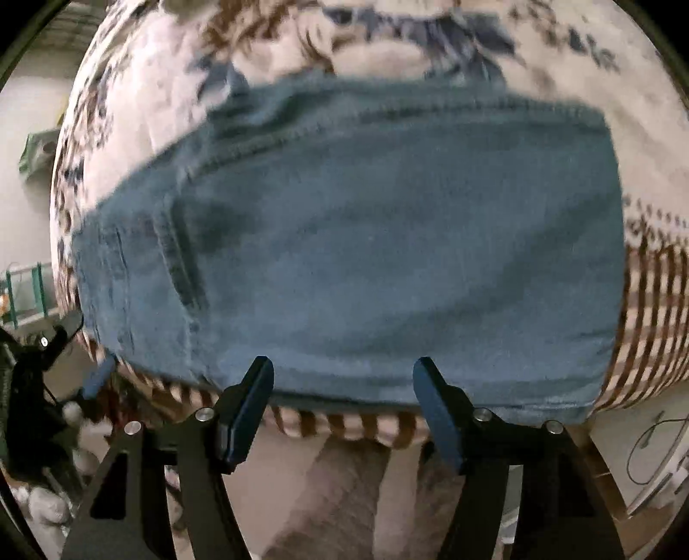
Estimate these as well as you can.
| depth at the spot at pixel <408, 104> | 11.1cm |
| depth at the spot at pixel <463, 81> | 9.8cm |
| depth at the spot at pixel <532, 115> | 9.2cm |
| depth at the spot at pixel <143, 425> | 6.2cm |
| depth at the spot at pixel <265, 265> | 16.4cm |
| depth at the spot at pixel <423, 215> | 12.9cm |
